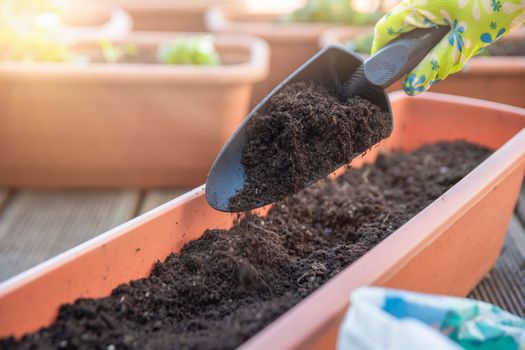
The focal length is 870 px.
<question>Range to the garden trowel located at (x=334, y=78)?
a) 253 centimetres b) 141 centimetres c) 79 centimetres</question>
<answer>c)</answer>
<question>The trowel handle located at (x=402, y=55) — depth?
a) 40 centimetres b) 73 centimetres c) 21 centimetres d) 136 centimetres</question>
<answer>b)</answer>
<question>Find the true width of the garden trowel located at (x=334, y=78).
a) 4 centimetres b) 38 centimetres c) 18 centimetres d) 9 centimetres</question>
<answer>d)</answer>
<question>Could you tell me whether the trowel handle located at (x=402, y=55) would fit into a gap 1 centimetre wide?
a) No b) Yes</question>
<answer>a)</answer>
